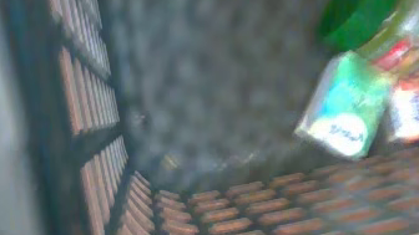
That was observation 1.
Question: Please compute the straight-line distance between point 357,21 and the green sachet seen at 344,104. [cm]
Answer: 6.6 cm

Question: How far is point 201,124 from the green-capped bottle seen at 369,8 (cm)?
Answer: 15.6 cm

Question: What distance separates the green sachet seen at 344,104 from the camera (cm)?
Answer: 34.2 cm

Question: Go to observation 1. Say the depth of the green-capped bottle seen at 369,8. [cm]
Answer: 32.0 cm

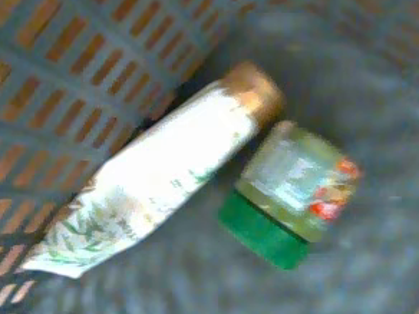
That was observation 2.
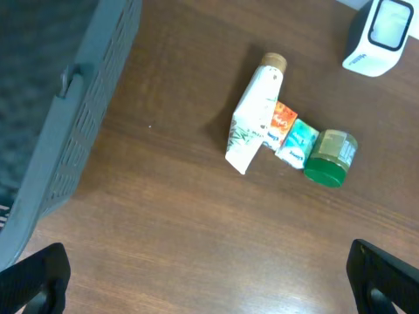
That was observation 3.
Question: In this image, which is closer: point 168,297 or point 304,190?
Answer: point 168,297

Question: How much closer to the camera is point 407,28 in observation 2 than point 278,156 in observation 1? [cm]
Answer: 7.9 cm

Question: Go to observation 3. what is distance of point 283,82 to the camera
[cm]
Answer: 53.3 cm

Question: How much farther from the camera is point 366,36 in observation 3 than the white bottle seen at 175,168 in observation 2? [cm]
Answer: 17.7 cm

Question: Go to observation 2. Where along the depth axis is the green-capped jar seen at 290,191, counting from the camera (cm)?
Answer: 29.1 cm

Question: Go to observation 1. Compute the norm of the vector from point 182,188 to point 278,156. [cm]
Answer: 8.8 cm

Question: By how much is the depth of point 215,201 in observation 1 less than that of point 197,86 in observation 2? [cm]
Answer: 4.8 cm

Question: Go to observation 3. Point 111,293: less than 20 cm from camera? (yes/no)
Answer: no

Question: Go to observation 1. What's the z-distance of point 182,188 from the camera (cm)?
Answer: 33.7 cm

